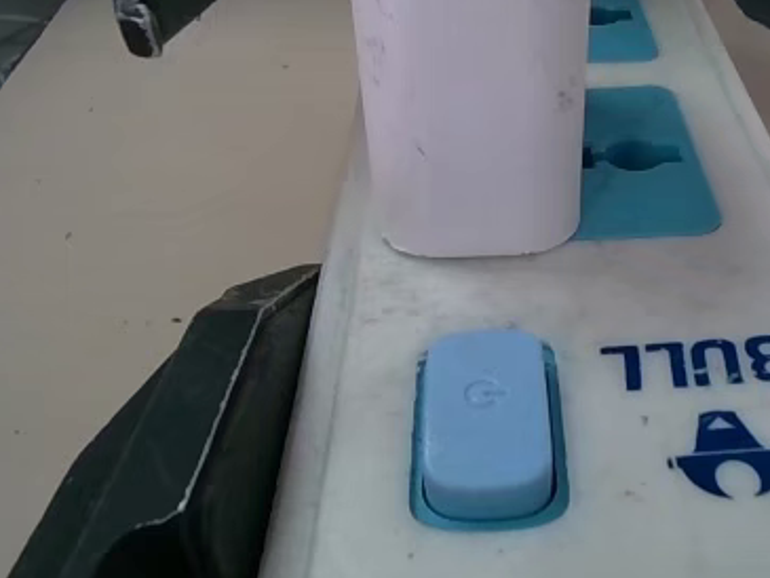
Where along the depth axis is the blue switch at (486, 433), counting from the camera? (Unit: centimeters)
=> 6.9 cm
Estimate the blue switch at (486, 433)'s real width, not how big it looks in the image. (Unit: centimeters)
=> 1.1 cm
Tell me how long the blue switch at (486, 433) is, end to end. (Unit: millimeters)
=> 17 mm
